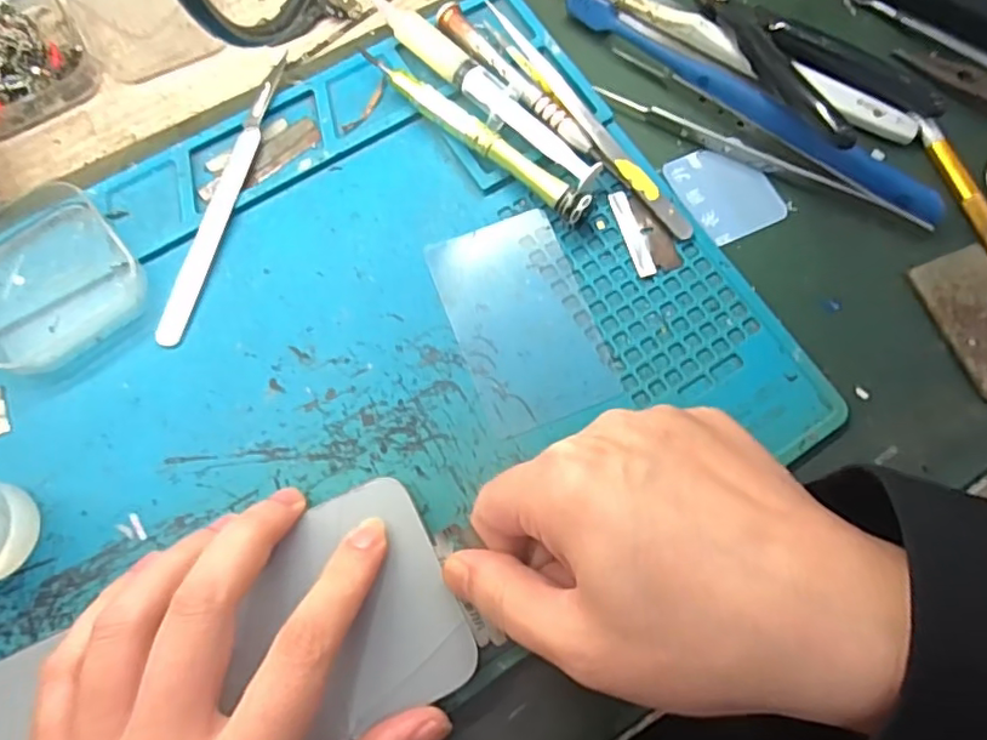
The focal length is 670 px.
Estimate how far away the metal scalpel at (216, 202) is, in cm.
27.9
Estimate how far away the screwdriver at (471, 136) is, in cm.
28.7
